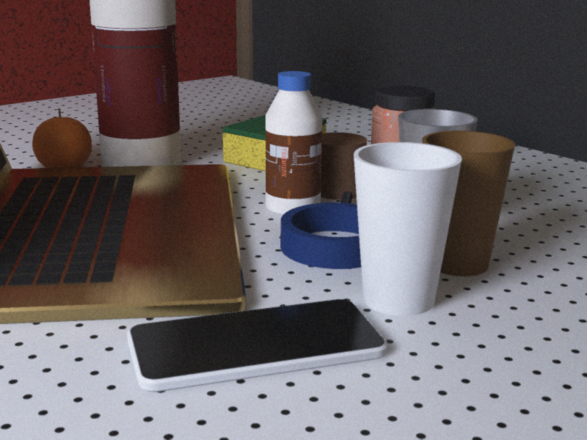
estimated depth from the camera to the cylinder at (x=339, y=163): 80.2 centimetres.
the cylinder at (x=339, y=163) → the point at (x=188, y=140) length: 28.8 centimetres.
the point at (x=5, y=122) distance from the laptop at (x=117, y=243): 52.4 centimetres.
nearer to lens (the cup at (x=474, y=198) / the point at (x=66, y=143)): The cup at (x=474, y=198).
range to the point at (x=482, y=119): 112.9 centimetres.
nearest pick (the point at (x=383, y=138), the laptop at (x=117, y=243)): The laptop at (x=117, y=243).
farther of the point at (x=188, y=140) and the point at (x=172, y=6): The point at (x=188, y=140).
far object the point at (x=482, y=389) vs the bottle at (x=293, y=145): The bottle at (x=293, y=145).
